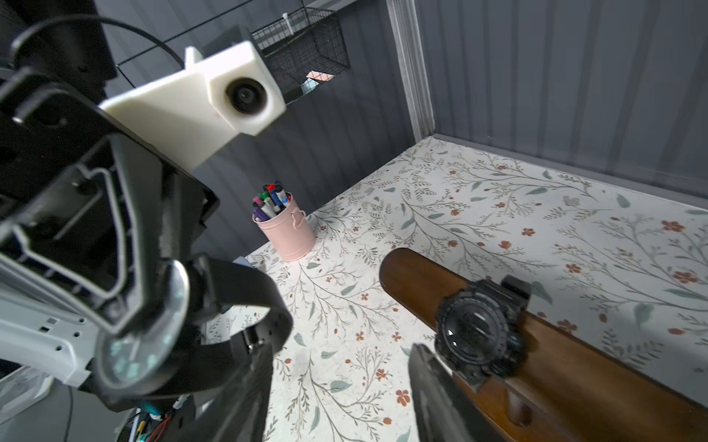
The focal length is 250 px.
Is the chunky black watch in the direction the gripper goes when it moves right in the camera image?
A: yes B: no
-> A
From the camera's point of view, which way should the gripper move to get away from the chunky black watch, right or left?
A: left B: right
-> A
